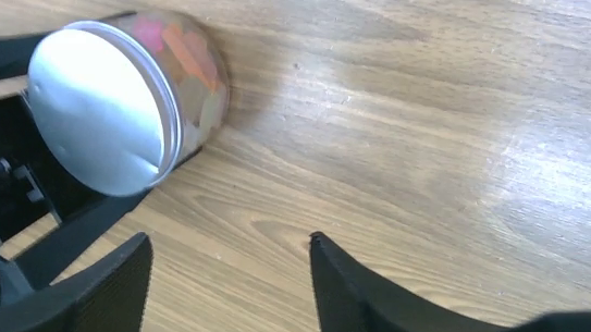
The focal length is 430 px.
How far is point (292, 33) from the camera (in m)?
0.215
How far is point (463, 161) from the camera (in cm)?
20.4
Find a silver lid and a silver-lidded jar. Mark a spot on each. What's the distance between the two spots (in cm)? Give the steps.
Silver lid: at (101, 120), depth: about 20.3 cm
Silver-lidded jar: at (127, 90), depth: about 18.9 cm
Offset in the image plane: about 2.0 cm
Depth offset = 20.3 - 18.9 = 1.4 cm
Distance = sqrt(offset in the image plane^2 + depth offset^2) = sqrt(2.0^2 + 1.4^2) = 2.4 cm
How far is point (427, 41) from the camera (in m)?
0.189
